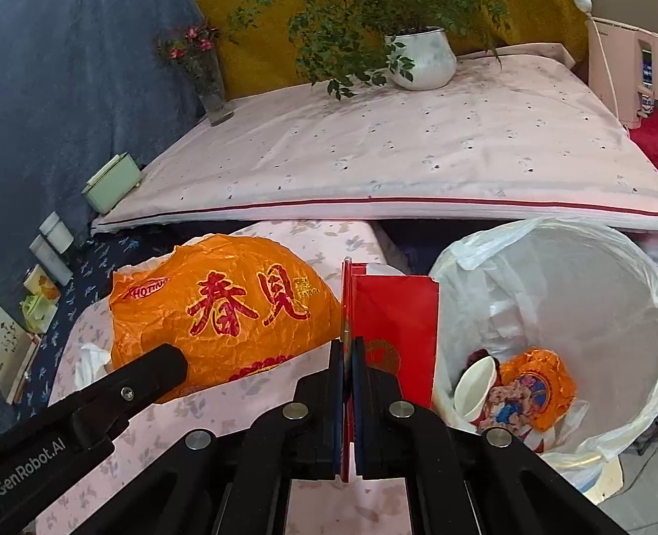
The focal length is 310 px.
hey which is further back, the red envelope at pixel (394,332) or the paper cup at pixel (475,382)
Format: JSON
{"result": "paper cup"}
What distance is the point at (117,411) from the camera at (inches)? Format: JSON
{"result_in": 3.3}
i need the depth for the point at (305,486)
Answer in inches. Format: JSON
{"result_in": 7.8}
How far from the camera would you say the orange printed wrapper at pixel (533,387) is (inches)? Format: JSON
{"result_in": 12.6}
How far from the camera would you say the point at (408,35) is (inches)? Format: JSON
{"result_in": 19.5}
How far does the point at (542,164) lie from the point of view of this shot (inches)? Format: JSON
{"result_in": 12.0}
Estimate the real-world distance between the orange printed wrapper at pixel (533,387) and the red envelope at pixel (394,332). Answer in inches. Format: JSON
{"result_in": 12.7}
